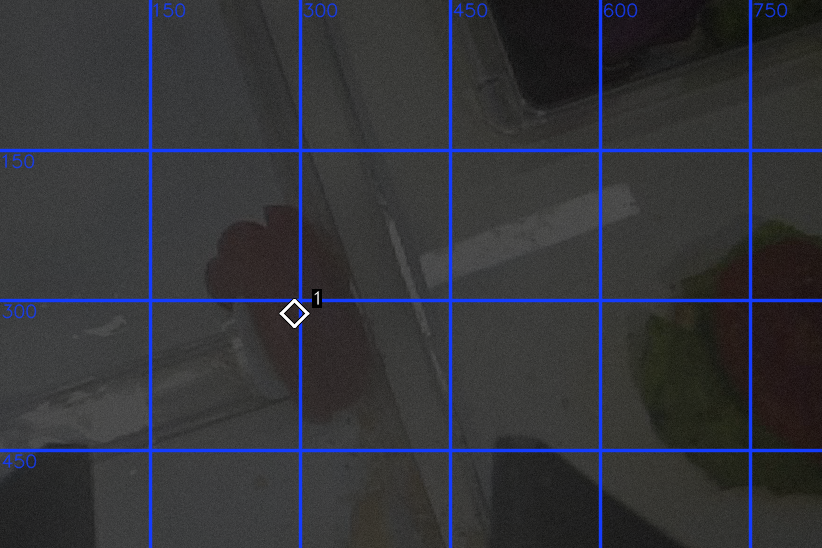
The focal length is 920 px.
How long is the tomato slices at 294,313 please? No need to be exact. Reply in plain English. Maybe 0.08 m.
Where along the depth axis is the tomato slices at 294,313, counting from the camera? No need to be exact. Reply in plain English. That's 0.33 m.
